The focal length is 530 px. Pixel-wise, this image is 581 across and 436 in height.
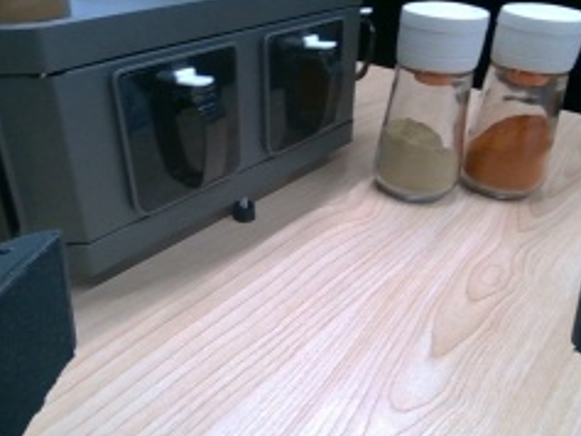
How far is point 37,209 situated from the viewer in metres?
0.287

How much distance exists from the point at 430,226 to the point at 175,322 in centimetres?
21.1

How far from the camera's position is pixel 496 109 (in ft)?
1.417

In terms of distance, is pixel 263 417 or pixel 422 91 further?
pixel 422 91

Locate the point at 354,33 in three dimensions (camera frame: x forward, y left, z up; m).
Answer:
(0.440, -0.052, 0.152)

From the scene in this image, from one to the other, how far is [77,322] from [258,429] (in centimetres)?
12.9

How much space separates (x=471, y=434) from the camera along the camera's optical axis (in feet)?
0.809

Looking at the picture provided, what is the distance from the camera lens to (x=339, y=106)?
0.459 m

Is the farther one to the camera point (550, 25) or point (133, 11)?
point (550, 25)

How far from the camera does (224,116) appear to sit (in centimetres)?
31.8

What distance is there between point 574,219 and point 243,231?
0.263 meters

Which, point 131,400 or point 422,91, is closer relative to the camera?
point 131,400

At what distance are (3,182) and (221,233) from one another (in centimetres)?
16.0

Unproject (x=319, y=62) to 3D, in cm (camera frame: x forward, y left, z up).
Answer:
(37.9, -2.0, 11.0)

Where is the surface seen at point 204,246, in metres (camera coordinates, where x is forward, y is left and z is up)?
(0.376, 0.061, -0.020)

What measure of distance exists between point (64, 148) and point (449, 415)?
232 mm

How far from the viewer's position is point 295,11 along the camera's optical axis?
0.374m

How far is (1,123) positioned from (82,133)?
39 mm

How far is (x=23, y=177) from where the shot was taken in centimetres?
27.8

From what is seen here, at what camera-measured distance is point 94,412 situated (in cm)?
24.6

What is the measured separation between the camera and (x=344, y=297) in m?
0.331
